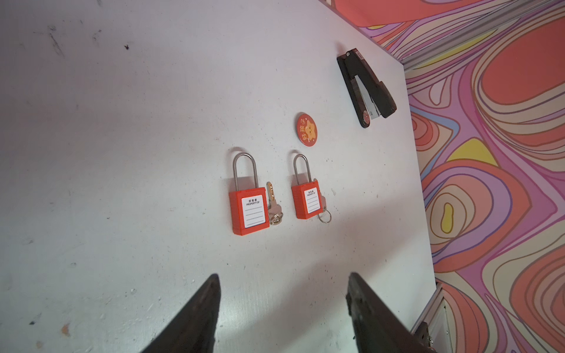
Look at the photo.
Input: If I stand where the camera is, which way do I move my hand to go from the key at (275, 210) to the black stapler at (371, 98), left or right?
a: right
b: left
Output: a
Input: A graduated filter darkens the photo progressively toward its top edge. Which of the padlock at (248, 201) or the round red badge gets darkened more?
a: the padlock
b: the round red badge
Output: b
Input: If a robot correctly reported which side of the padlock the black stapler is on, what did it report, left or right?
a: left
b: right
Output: b
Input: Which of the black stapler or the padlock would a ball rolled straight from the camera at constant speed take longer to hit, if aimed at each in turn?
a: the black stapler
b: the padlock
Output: a
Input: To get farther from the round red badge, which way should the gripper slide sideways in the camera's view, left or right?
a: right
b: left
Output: b
